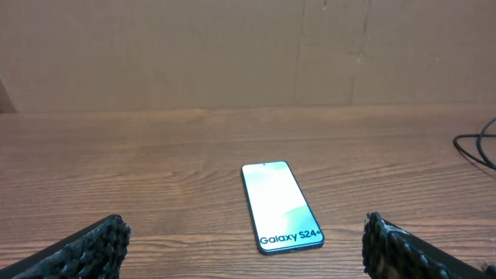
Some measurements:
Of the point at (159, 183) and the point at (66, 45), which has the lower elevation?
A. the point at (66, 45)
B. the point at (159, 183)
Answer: B.
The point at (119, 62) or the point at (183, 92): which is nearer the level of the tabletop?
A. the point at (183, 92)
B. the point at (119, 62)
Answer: A.
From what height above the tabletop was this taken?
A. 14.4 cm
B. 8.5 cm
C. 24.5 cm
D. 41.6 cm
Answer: C.
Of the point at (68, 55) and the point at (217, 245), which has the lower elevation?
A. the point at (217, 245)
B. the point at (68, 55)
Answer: A.
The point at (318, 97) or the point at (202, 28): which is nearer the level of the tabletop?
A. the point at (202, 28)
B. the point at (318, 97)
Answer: B.
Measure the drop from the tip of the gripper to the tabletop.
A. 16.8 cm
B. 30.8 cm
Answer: A.
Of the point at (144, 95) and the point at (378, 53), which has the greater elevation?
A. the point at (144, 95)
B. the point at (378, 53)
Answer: B.
